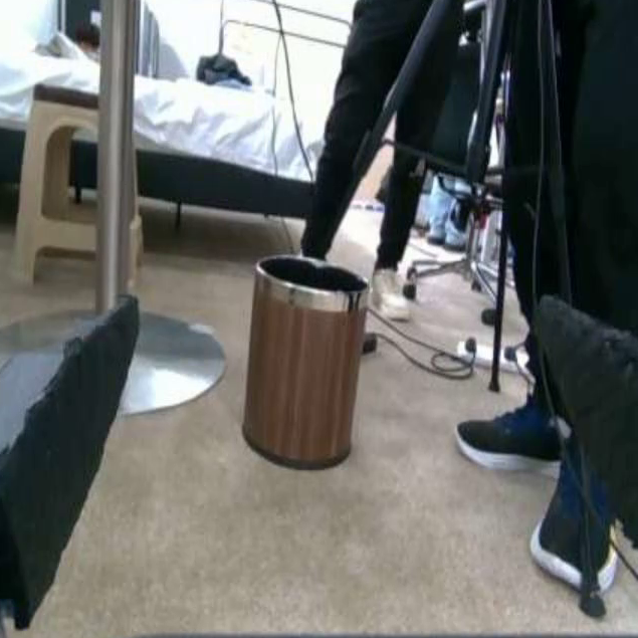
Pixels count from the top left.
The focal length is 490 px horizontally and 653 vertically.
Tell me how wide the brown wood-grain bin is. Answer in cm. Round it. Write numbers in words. Twenty-two centimetres
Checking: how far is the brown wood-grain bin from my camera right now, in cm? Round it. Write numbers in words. Eighty-eight centimetres
